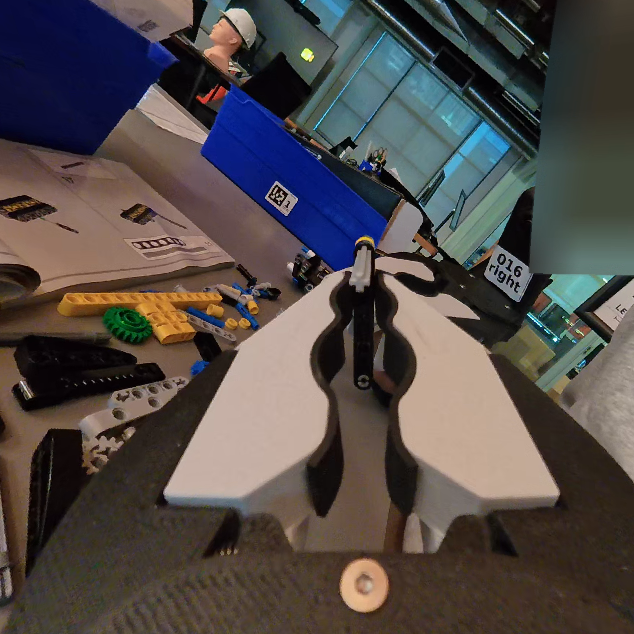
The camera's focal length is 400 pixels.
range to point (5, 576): 0.111 m
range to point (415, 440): 0.072 m
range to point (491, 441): 0.070 m
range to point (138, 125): 0.508 m
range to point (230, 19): 2.637 m
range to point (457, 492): 0.063 m
